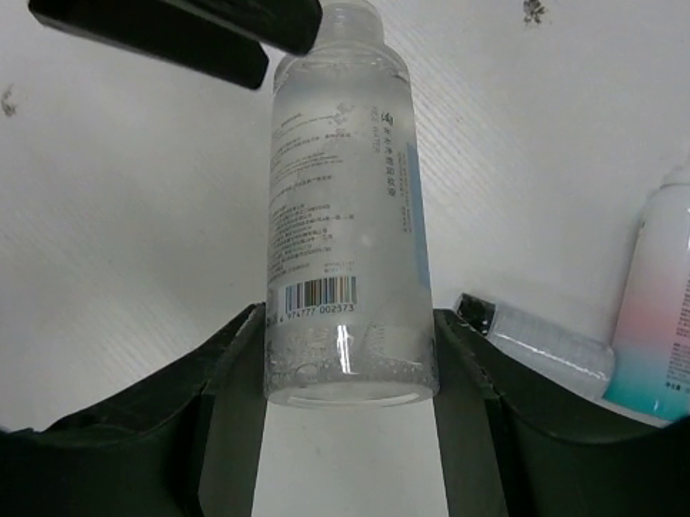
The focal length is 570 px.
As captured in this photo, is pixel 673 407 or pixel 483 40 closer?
pixel 673 407

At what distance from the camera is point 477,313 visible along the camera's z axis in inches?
12.31

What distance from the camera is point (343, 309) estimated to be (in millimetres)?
122

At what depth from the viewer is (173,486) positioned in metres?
0.070

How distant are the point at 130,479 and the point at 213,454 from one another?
0.032 meters

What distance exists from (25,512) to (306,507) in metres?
0.320

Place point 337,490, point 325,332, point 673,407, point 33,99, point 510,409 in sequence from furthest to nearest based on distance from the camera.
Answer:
1. point 33,99
2. point 337,490
3. point 673,407
4. point 325,332
5. point 510,409

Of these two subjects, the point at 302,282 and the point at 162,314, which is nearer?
the point at 302,282

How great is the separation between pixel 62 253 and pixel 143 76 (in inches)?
5.02

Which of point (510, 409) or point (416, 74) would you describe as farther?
point (416, 74)

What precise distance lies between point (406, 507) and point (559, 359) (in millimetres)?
125

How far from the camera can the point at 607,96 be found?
34.7 centimetres

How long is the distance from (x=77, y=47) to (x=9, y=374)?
21.9 centimetres

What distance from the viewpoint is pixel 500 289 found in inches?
13.45

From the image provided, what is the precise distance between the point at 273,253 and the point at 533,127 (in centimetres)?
26.3

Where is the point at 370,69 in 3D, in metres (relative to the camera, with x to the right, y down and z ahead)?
(0.007, -0.050, 0.146)

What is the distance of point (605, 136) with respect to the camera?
0.345m

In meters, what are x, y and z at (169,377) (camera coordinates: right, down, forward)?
(-0.030, 0.020, 0.096)

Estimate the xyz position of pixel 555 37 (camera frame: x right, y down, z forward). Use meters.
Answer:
(0.135, -0.141, 0.353)

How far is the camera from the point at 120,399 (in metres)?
0.087

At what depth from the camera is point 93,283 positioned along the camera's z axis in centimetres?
35.9

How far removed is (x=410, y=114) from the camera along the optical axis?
0.153 meters

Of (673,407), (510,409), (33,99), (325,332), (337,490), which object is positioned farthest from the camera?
(33,99)
